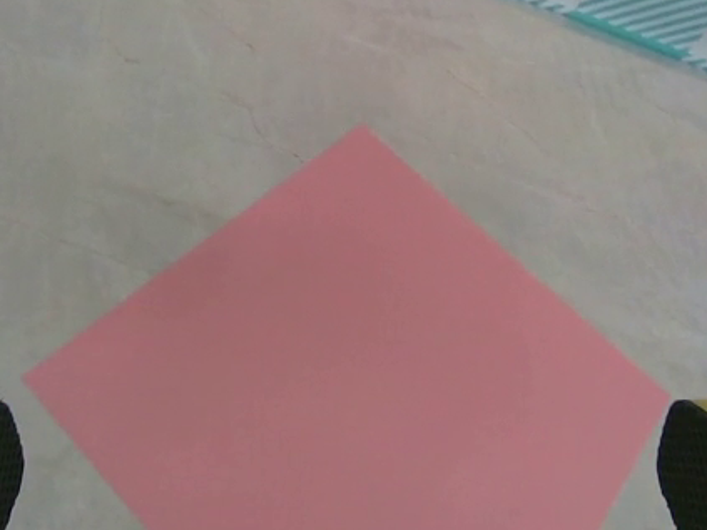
| the pink paper at [346, 398] fingertip range | 17.8 centimetres. |
